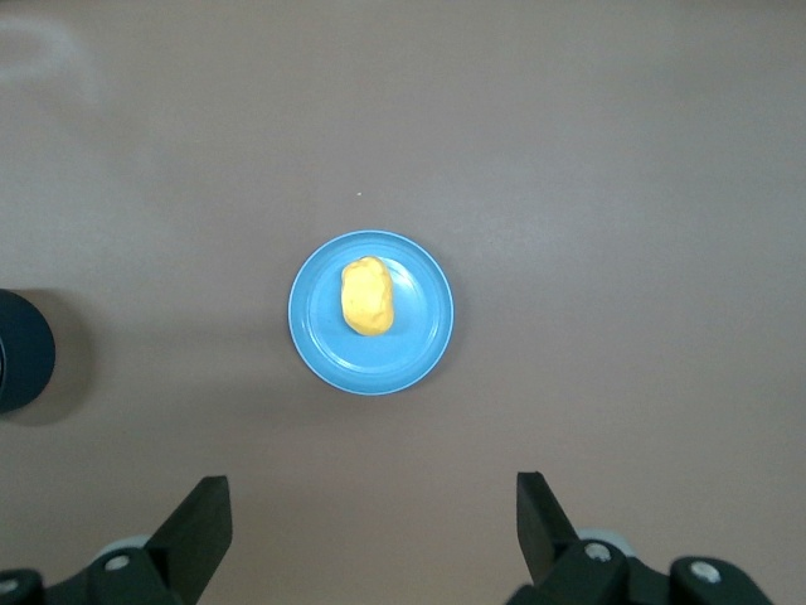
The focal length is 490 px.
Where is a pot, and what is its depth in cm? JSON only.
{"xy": [23, 351], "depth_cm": 55.9}
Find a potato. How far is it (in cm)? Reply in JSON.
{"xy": [367, 296], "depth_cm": 55.5}
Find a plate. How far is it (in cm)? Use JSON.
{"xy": [422, 334], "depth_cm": 59.4}
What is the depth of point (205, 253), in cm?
60.4
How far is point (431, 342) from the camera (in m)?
0.590
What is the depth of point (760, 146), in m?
0.574
